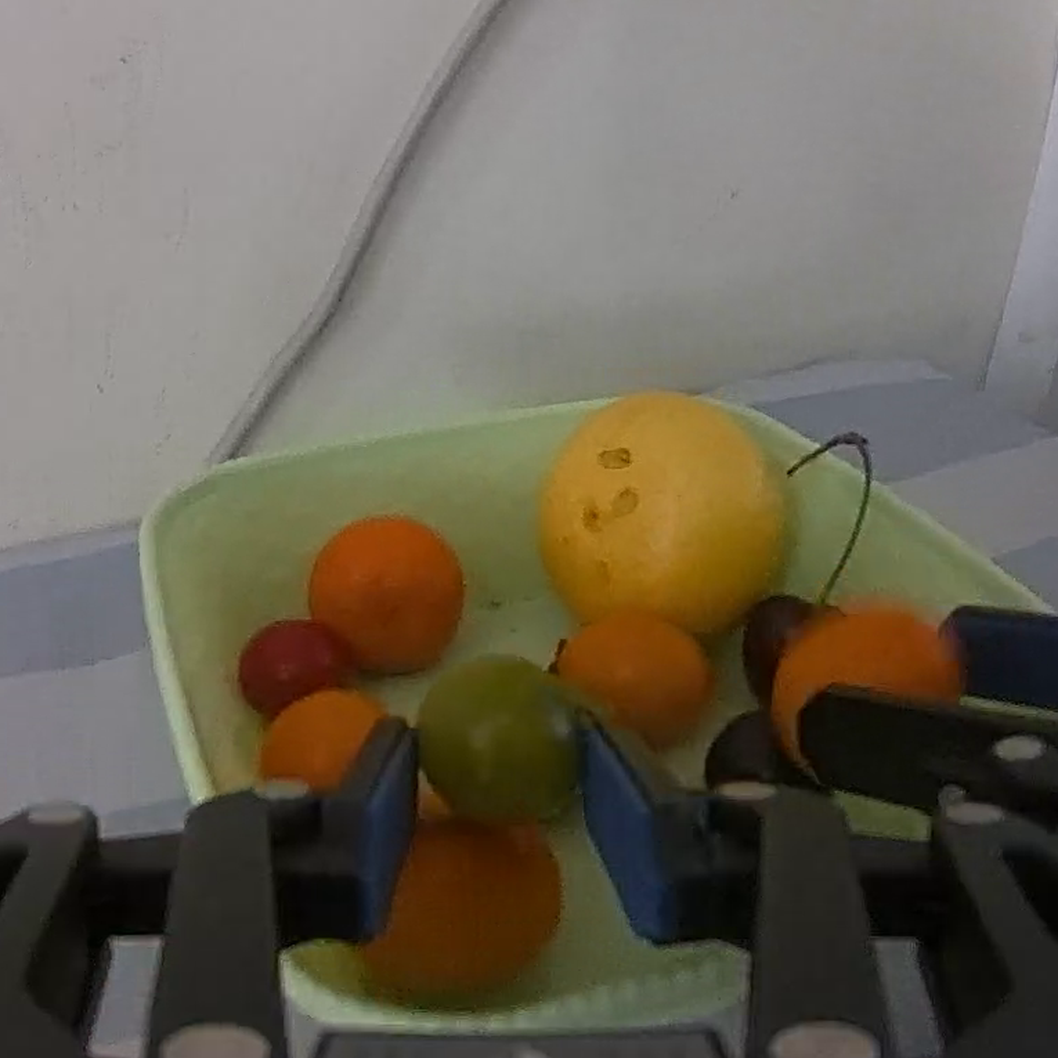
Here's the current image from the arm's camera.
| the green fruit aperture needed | 2.2 centimeters. |
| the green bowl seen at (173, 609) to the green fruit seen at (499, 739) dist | 9.2 centimeters. |
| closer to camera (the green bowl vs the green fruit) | The green fruit. |
